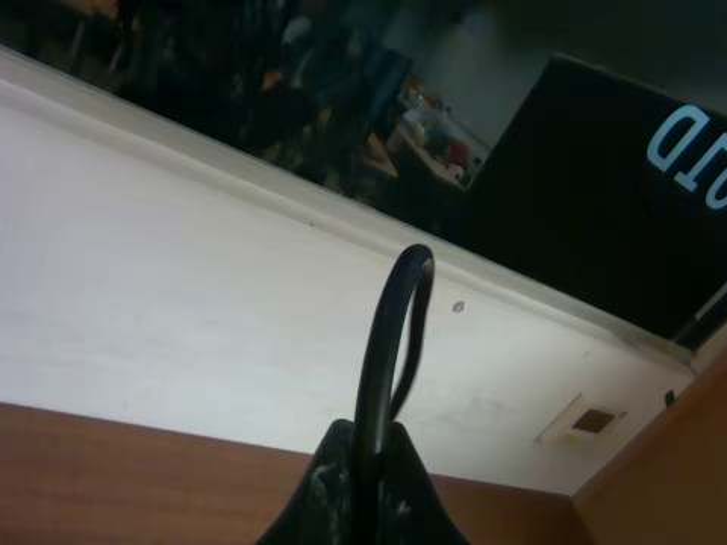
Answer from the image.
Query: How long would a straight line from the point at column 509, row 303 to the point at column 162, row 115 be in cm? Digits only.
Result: 49.6
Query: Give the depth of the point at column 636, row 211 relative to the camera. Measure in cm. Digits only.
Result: 72.9
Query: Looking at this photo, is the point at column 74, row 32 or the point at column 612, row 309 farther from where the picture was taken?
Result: point at column 612, row 309
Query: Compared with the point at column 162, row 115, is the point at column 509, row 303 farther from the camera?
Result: yes
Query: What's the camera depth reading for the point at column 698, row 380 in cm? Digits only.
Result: 90.4
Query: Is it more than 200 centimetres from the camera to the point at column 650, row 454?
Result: no
